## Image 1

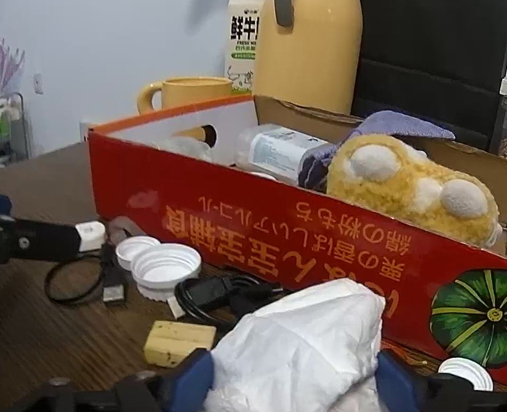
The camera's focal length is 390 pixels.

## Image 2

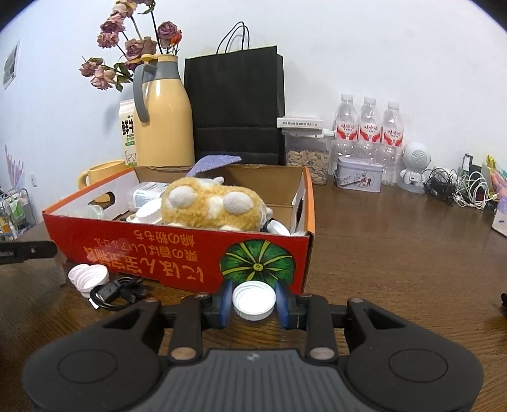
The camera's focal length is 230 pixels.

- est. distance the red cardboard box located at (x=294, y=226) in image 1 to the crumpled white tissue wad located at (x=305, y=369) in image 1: 10.0 cm.
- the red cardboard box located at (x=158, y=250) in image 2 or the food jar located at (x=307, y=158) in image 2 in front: The red cardboard box.
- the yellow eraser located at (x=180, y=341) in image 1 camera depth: 17.3 cm.
